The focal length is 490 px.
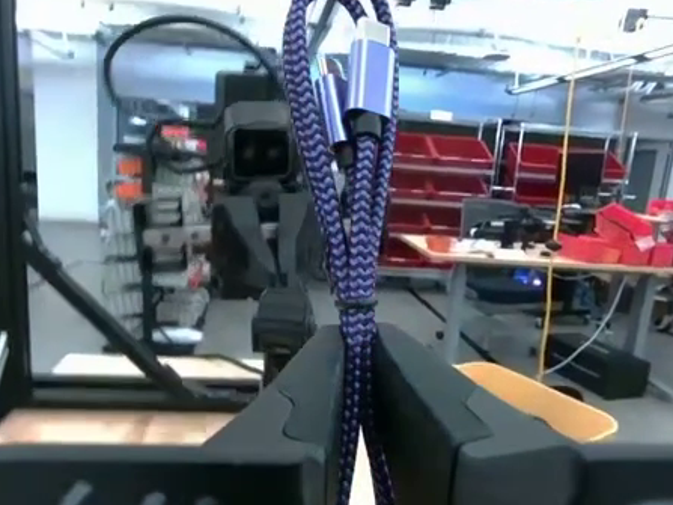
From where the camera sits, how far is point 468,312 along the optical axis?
12.025 feet

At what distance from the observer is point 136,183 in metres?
2.467

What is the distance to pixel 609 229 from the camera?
8.942 feet

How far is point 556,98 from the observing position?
16.745ft

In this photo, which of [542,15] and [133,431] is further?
[542,15]

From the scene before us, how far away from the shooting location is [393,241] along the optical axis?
435.9cm

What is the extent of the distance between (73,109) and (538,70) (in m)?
4.616

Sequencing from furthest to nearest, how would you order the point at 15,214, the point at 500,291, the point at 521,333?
the point at 521,333 → the point at 500,291 → the point at 15,214

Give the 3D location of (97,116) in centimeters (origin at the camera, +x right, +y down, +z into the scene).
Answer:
(-233.6, -132.0, 456.8)

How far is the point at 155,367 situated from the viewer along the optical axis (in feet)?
2.041

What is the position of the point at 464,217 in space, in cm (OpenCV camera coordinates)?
(74.7, -20.3, 291.3)

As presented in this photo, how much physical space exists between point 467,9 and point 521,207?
257.7cm

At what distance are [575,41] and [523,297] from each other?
9.466ft

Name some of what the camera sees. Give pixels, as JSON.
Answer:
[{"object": "purple-blue cable", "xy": [341, 214]}]

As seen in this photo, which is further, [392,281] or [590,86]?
[590,86]

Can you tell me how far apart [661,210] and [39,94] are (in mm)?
5315

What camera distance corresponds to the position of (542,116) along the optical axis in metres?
5.105

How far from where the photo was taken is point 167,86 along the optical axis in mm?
4583
